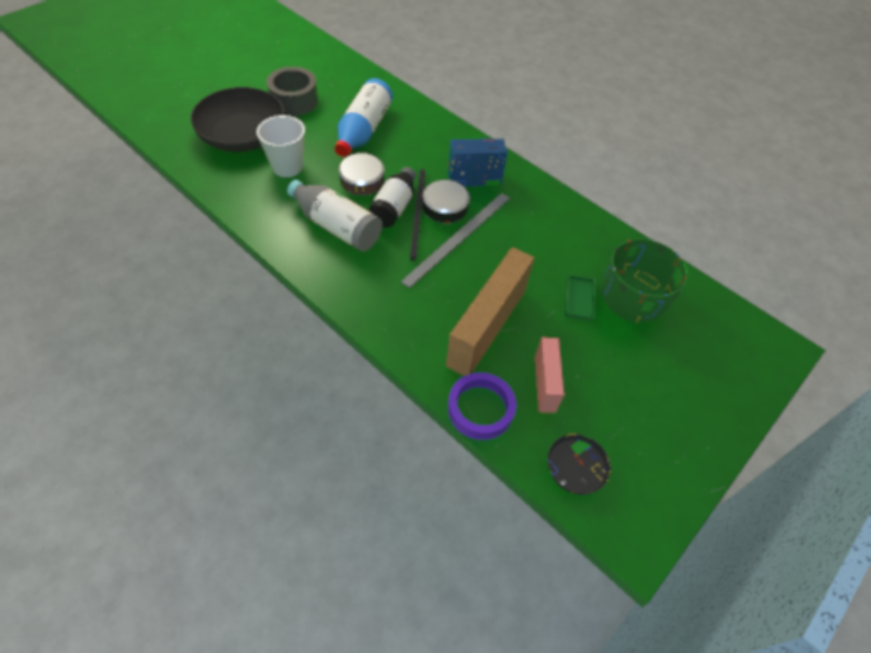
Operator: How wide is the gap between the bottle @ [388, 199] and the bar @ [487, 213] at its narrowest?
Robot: 9 centimeters
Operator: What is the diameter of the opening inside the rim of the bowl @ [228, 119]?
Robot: 17 centimeters
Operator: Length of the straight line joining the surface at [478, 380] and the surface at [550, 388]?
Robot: 11 centimeters
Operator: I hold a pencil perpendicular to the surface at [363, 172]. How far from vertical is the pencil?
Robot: 1°
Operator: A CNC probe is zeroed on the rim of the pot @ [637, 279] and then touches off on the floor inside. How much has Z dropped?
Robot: 7 centimeters
